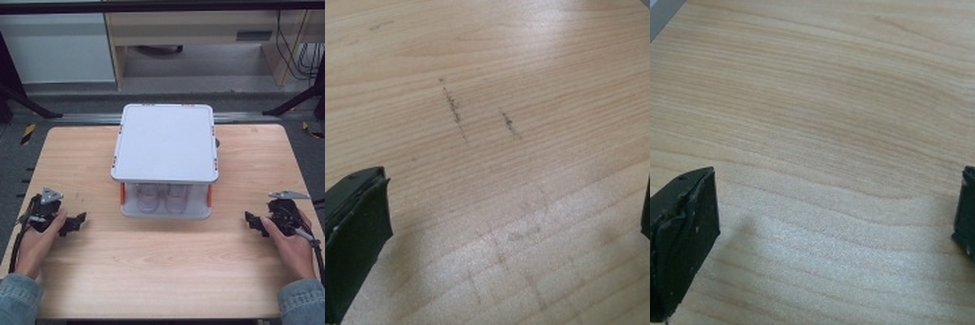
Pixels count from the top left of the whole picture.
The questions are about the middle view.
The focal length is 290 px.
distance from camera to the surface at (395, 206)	12 centimetres.
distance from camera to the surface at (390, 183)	12 centimetres.
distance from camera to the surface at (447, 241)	11 centimetres.
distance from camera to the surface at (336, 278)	6 centimetres.
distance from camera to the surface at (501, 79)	15 centimetres.
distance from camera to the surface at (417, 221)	11 centimetres.
